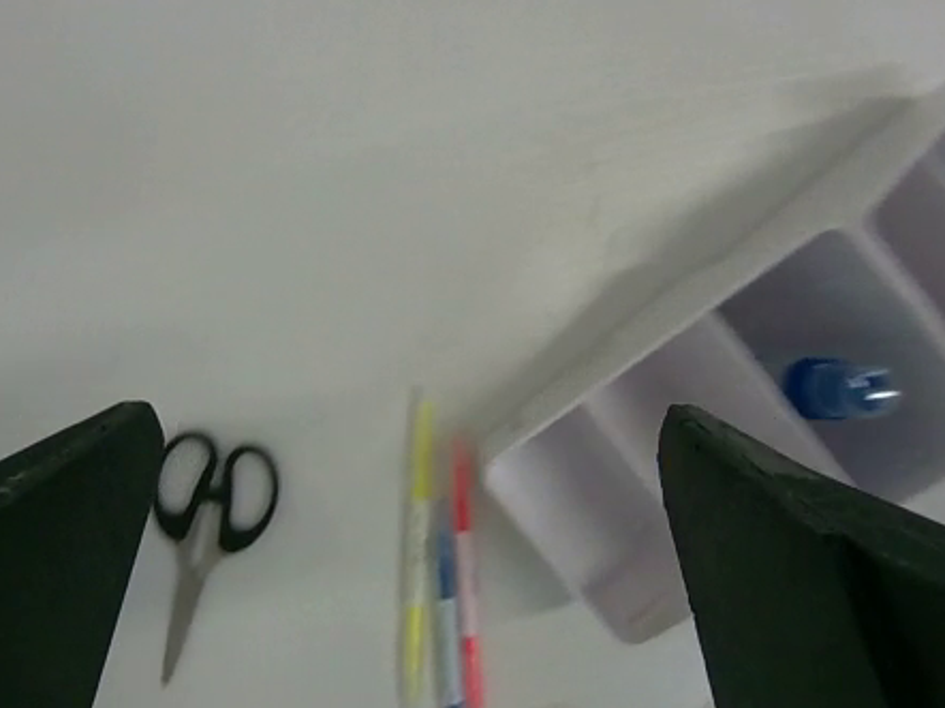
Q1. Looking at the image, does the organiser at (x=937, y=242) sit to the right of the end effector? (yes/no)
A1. Yes

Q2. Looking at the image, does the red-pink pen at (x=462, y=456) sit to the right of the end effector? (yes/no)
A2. Yes

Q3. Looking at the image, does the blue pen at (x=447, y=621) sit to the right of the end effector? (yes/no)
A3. Yes

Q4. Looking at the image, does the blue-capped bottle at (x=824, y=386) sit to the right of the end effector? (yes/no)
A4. Yes

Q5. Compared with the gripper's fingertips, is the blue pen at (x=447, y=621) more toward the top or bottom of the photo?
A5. Bottom.

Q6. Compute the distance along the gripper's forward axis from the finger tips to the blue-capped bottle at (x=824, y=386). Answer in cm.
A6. Roughly 8.3 cm.

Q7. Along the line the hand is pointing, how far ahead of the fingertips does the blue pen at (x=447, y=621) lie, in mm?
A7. 58 mm.

